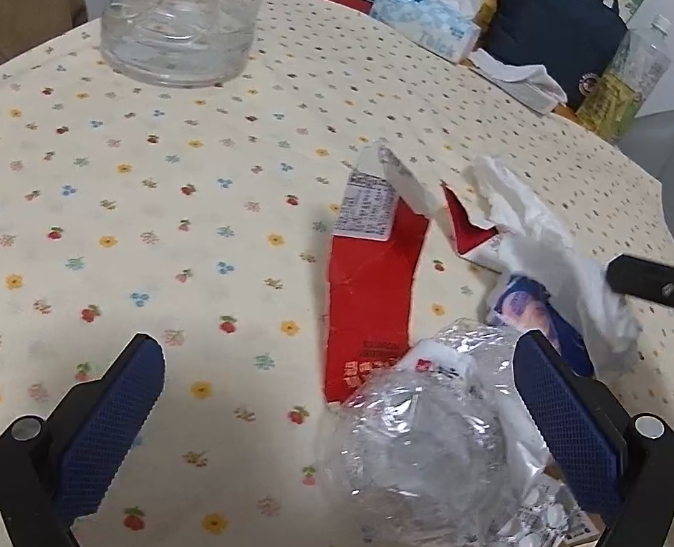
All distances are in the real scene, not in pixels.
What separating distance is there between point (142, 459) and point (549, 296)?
218 mm

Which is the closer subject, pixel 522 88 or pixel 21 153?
pixel 21 153

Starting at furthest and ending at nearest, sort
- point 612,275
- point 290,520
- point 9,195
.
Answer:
point 612,275, point 9,195, point 290,520

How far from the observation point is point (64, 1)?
33.9 cm

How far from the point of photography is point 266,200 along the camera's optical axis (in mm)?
230

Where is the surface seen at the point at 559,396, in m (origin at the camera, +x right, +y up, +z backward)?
(0.049, -0.029, -0.087)

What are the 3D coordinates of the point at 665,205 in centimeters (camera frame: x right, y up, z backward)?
(61.3, 10.3, -65.0)

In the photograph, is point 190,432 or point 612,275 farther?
point 612,275

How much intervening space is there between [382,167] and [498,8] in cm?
63.2

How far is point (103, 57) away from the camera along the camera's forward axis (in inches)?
10.23

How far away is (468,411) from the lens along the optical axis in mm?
143

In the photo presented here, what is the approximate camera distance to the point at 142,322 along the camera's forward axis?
16.1 centimetres

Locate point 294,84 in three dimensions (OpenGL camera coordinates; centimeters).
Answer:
(-3.4, 14.9, -32.5)

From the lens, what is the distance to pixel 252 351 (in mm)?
173

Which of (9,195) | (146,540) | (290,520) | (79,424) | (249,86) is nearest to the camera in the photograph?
(79,424)

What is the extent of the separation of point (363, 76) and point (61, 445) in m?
0.39

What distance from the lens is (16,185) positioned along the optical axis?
172mm

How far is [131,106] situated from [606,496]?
11.43 inches

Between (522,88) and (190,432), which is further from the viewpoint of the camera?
(522,88)

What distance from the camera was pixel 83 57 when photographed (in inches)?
9.97

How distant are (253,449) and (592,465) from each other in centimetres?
11.3

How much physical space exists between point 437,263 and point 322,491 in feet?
0.48

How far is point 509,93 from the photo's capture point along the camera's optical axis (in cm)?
51.5
